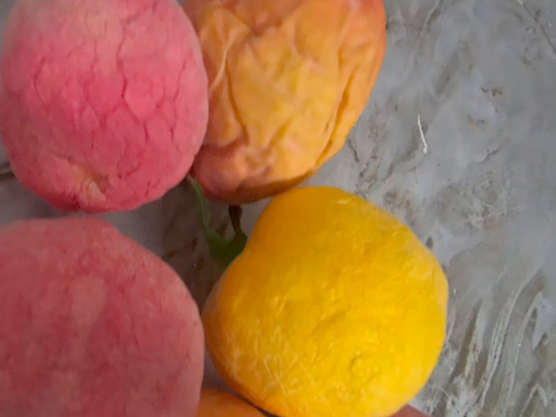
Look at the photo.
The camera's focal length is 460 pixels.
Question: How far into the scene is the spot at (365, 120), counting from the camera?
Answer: 24.0 centimeters

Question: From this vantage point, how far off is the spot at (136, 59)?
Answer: 10.2 centimeters

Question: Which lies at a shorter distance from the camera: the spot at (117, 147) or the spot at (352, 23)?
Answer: the spot at (117, 147)

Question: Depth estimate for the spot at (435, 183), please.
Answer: 26.9 centimeters

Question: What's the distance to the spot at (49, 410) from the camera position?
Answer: 8.3 centimeters

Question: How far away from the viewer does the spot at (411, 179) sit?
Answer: 25.8 centimeters

